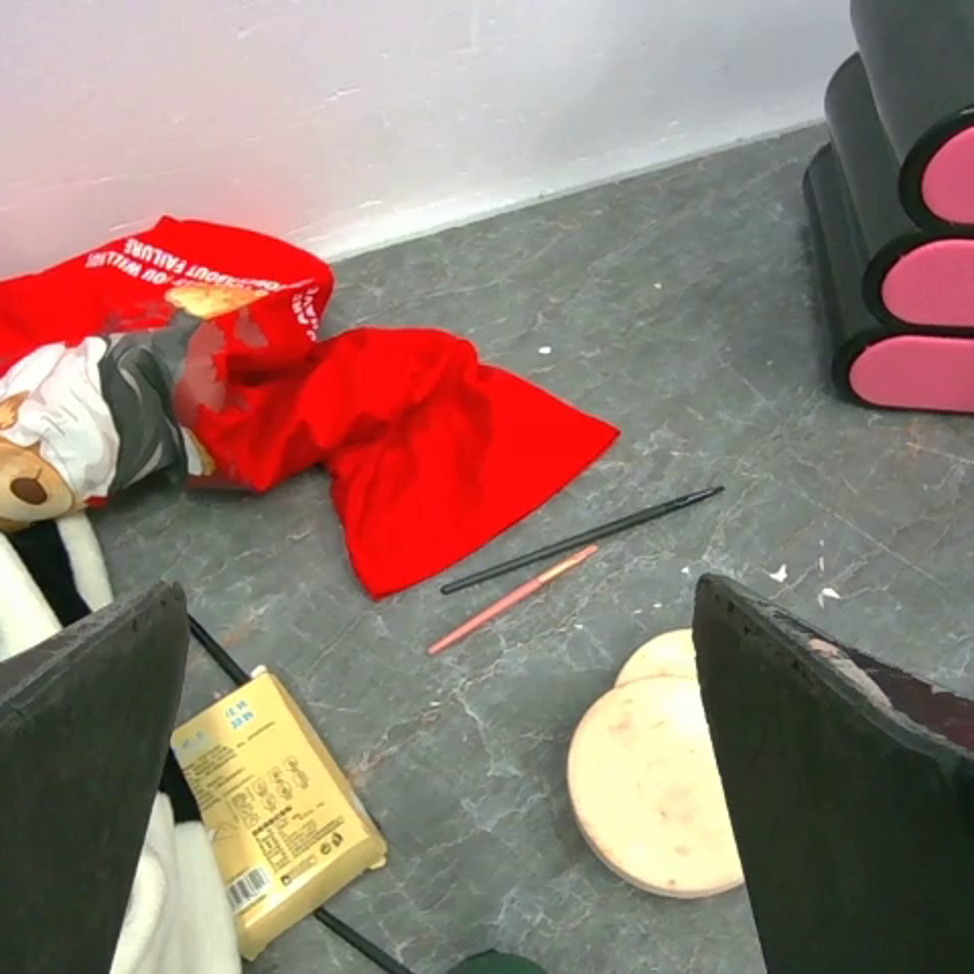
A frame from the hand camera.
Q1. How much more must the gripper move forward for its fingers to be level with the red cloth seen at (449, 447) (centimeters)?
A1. The approach-axis offset between the TCP and the red cloth seen at (449, 447) is 25 centimetres.

